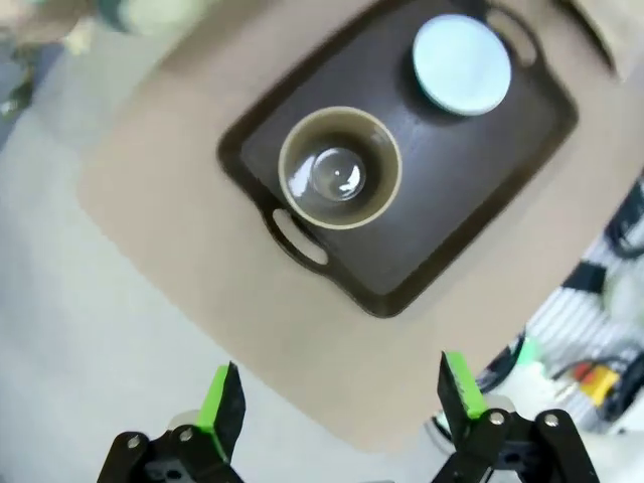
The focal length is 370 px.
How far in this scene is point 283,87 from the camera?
38.3 centimetres

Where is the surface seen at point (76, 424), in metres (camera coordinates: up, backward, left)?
(-0.937, -1.474, 1.288)

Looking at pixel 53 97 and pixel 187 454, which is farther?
pixel 53 97

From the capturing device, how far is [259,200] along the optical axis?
398mm

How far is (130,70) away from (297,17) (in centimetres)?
120.8

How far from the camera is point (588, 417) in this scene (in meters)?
0.574

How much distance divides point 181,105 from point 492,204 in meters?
0.397

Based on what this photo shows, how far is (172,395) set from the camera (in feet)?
4.661

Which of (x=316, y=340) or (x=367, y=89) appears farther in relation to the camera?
(x=316, y=340)

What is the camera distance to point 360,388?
1.501 ft

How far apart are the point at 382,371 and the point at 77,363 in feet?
5.281

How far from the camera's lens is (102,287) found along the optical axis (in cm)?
135.0

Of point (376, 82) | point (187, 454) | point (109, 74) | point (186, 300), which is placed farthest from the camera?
point (109, 74)

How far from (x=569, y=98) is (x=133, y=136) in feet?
1.869

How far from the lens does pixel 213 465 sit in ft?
0.259

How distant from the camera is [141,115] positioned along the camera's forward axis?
16.05 inches

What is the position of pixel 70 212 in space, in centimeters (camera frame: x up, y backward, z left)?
(14.9, -131.0, 106.5)

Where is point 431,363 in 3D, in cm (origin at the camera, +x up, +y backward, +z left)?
(-15.3, -45.1, -14.7)

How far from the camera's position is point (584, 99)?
39.1 cm

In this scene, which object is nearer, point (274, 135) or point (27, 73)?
point (274, 135)

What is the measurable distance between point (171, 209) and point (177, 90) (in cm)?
15.1

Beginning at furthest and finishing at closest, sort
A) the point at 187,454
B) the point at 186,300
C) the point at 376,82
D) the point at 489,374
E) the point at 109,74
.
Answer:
the point at 109,74 → the point at 489,374 → the point at 186,300 → the point at 376,82 → the point at 187,454

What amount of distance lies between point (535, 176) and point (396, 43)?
24.3 cm
